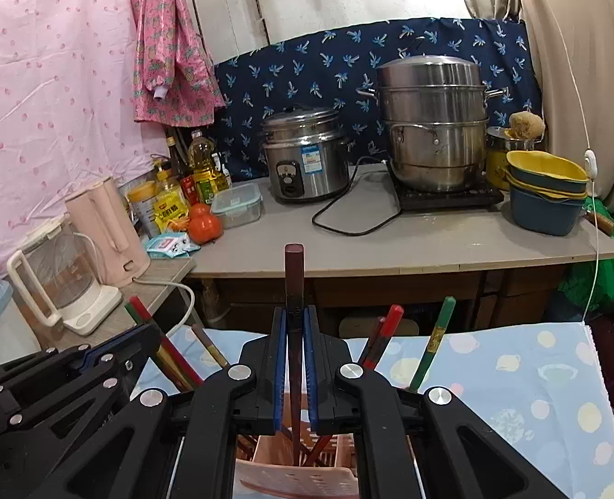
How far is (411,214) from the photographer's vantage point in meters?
0.67

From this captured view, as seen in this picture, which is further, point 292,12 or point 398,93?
point 292,12

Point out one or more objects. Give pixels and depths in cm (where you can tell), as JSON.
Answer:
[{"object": "pale blue cloth", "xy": [524, 379], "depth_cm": 26.8}, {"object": "pink spotted sheet", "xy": [18, 98]}, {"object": "pink slotted basket", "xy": [294, 485], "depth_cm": 18.5}, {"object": "pink garment", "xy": [170, 43], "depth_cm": 70.9}, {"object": "dark chopstick", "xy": [294, 287], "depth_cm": 10.4}]

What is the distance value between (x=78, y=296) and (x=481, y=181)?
1.00 meters

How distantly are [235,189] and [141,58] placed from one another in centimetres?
61.2

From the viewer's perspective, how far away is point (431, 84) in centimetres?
49.0

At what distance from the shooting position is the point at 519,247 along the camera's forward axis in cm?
46.7

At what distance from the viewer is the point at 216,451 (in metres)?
0.05

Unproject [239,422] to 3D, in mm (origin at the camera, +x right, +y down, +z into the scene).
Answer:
(-17, 45, 62)

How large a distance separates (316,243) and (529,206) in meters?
0.49

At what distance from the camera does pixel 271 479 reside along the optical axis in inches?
7.17

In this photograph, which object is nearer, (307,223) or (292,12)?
(307,223)

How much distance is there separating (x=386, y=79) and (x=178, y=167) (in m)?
0.72

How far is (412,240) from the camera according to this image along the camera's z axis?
569 millimetres

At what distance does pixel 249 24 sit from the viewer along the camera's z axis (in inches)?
33.95

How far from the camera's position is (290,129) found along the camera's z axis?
28.32 inches

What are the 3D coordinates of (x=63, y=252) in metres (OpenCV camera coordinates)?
(-0.479, 0.007, 0.411)
